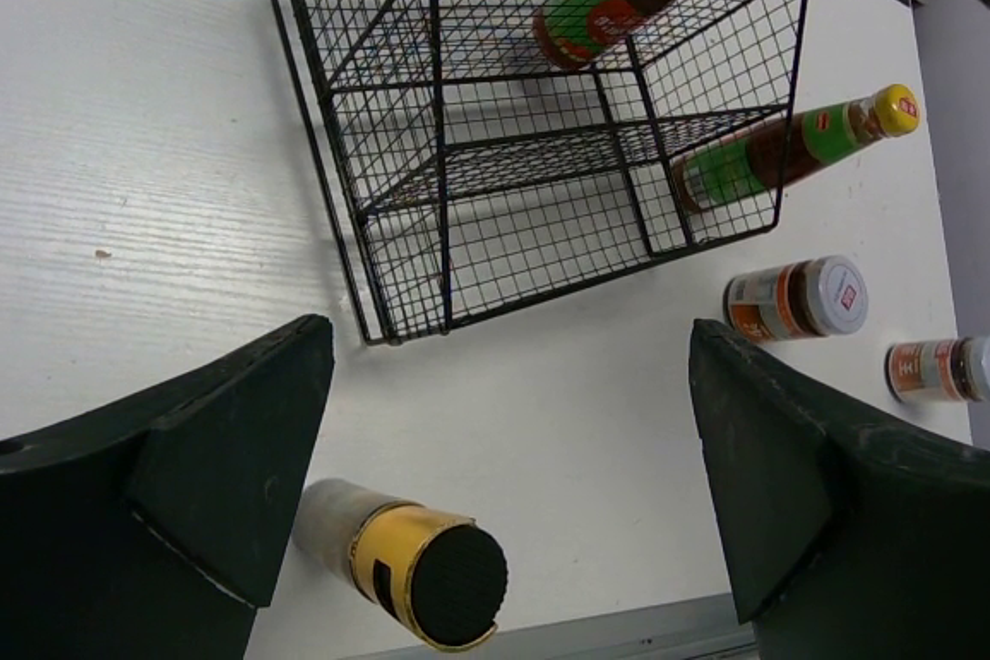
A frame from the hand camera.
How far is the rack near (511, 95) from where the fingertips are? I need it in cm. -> 36.8 cm
